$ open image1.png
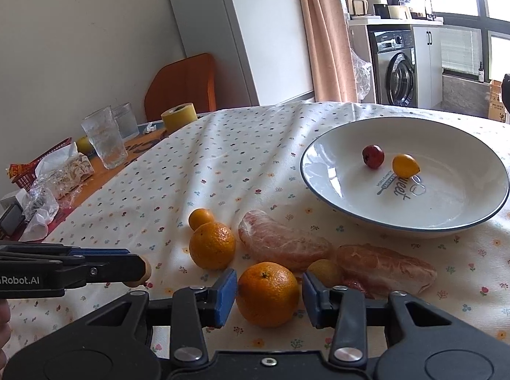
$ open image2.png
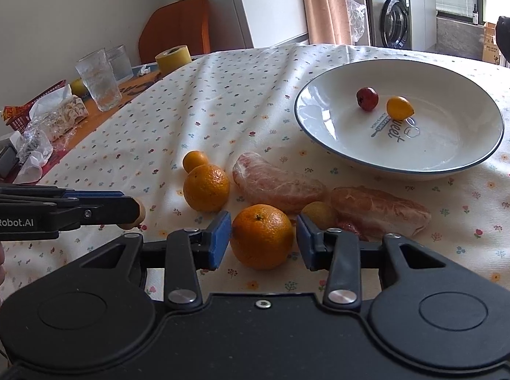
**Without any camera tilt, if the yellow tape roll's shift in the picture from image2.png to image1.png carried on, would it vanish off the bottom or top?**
Bottom

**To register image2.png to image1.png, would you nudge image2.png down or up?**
Down

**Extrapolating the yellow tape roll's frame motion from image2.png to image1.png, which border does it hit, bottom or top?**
Bottom

